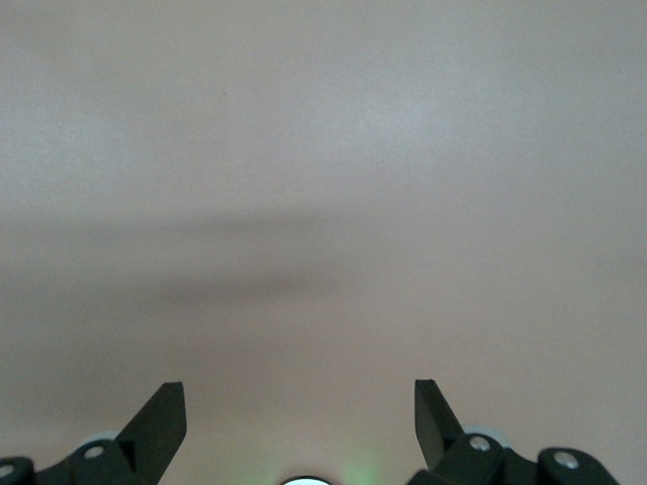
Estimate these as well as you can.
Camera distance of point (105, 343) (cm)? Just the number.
67.4
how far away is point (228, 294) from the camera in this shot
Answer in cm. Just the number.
65.4
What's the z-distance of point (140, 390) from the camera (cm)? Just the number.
68.9
